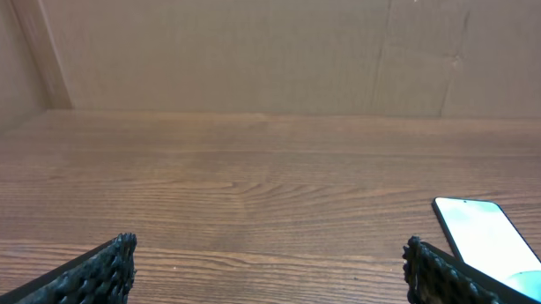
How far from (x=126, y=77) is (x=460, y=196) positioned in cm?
64.1

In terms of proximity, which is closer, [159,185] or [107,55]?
[159,185]

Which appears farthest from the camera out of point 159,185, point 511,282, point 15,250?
point 159,185

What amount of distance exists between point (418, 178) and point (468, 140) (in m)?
0.179

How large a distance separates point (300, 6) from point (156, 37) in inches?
11.26

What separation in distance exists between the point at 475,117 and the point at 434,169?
0.845 feet

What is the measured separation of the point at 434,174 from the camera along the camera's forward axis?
1.371 ft

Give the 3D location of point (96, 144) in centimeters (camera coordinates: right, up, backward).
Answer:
(-30.6, 1.2, -50.3)

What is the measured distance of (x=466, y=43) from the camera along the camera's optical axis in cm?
53.0

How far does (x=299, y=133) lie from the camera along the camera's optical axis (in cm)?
53.6

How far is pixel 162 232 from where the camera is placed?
32.8 cm

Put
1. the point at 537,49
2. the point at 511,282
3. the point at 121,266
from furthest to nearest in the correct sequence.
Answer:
1. the point at 537,49
2. the point at 511,282
3. the point at 121,266

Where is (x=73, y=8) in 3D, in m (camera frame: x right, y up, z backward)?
(-0.377, 0.275, -0.546)

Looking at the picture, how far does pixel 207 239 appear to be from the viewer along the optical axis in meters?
0.318

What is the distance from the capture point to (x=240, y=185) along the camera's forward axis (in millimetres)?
401

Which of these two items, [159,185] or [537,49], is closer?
[159,185]

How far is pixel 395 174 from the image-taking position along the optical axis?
41.9cm

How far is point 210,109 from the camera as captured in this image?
0.629 metres

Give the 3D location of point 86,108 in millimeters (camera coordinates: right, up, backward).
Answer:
(-416, 98, -648)

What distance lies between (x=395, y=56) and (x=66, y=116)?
69.0cm

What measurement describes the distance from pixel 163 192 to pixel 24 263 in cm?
15.6

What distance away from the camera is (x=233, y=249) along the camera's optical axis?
1.001 ft

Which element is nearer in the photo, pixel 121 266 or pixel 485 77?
pixel 121 266
